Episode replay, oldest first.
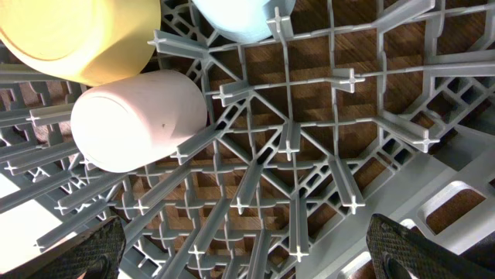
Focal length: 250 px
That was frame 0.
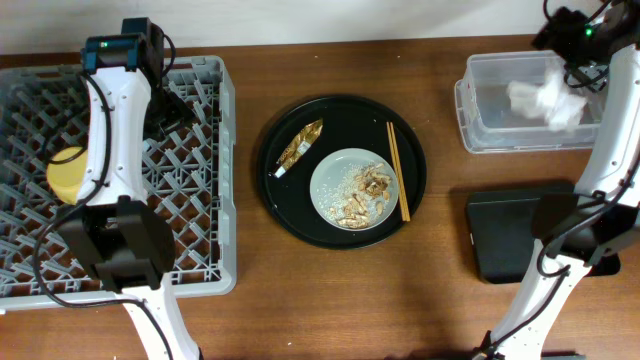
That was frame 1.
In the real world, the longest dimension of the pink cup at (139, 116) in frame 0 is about 10.2 cm.
